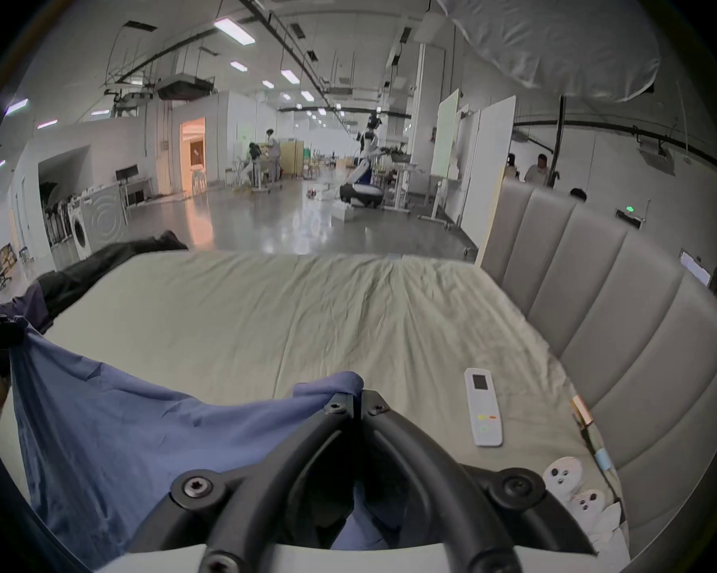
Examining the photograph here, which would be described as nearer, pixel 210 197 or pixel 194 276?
pixel 194 276

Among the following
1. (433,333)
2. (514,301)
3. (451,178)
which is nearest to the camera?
(433,333)

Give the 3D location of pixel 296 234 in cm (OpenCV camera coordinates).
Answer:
(-69.3, -58.6, 244.6)

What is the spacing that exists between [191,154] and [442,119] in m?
7.020

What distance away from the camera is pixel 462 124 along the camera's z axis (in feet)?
9.347

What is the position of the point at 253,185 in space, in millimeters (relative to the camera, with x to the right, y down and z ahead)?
(-2640, -2580, 5063)

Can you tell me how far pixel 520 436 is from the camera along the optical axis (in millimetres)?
257

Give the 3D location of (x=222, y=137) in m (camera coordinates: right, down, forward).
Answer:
(-3.908, -4.349, 4.940)

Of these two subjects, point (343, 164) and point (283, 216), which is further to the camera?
point (343, 164)

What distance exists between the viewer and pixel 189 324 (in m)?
0.421

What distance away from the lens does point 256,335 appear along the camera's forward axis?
424 millimetres

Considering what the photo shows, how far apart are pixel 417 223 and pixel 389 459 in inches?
132.39

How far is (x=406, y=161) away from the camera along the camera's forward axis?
3.344 metres

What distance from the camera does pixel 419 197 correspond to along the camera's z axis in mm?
4964

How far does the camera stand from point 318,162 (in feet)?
19.176

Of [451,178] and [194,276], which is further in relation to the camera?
[451,178]

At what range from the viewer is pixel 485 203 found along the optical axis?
2209mm

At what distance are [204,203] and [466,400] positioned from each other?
545.4 cm

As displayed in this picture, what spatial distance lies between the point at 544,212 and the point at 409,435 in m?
0.652

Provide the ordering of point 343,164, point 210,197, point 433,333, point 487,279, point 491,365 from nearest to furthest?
point 491,365 → point 433,333 → point 487,279 → point 210,197 → point 343,164

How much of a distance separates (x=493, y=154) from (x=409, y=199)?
2792 millimetres

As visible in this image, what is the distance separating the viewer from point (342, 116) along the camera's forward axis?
18.154 ft

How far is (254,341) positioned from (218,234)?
2647mm
